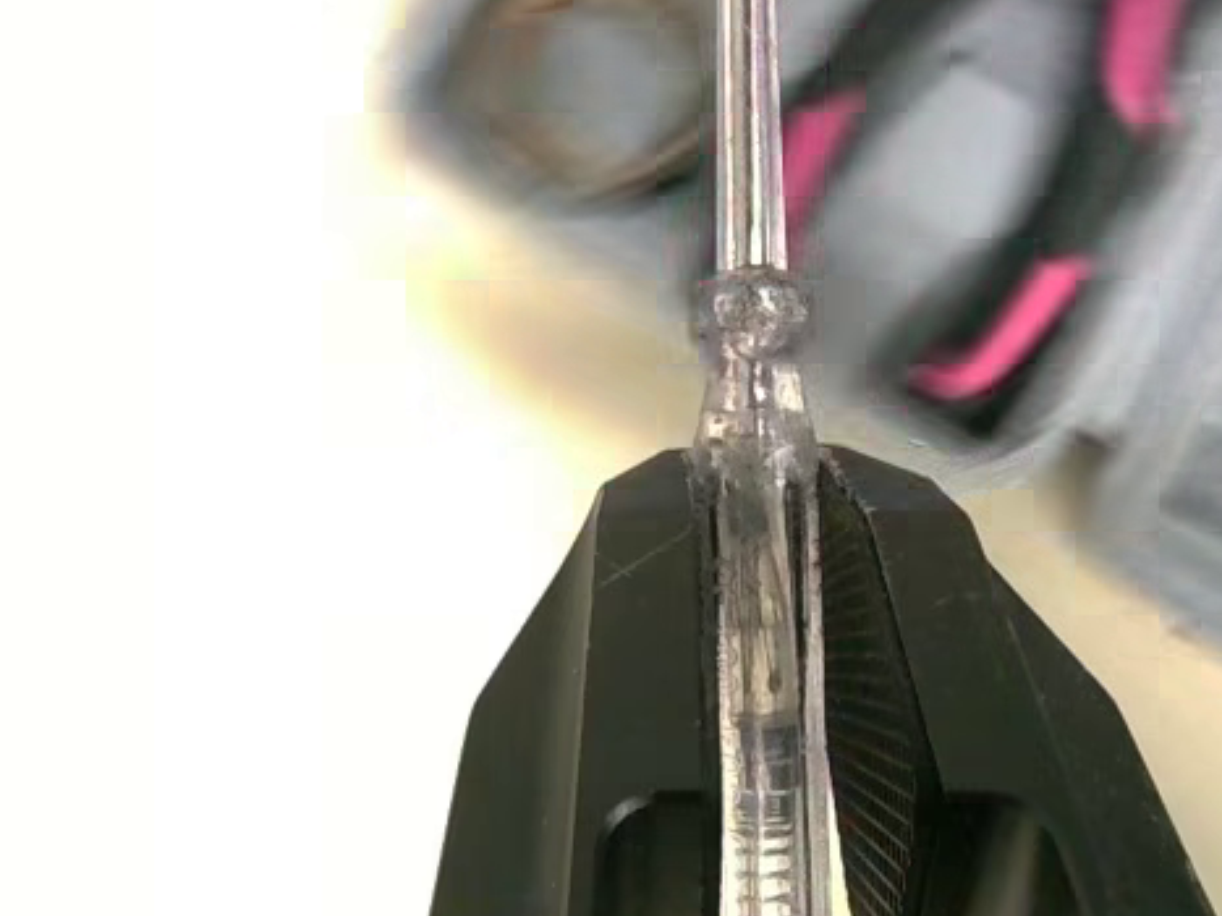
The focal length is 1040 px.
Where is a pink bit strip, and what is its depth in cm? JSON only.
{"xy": [1042, 299], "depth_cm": 15.8}
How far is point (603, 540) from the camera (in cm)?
7.5
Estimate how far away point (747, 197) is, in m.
0.106
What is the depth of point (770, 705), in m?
0.088
